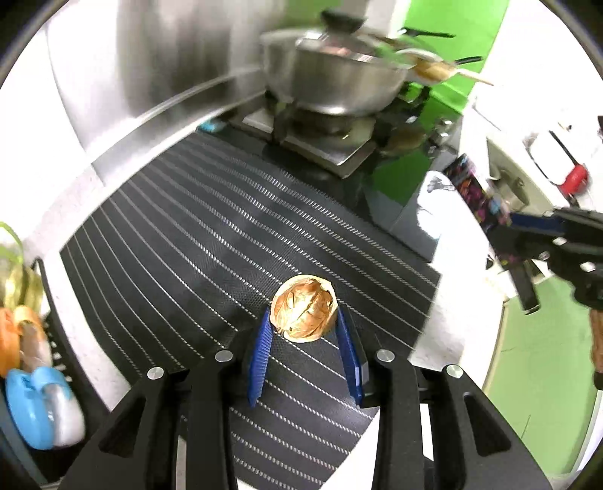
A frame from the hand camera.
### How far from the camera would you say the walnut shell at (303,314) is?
4.4 inches

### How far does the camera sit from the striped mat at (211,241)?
9.2 inches

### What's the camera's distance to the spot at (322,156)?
11.8 inches

